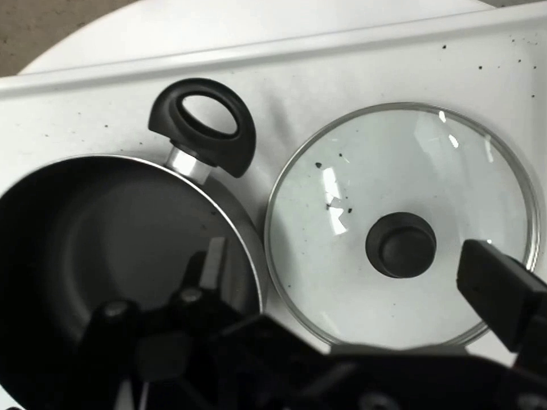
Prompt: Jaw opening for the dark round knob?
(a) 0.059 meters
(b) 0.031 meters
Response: a

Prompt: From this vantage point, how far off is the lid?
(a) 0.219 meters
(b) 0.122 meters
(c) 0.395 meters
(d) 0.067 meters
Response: c

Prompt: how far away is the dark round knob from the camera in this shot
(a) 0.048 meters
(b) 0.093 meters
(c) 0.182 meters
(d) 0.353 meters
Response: d

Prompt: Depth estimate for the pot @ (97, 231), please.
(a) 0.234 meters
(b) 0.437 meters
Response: b

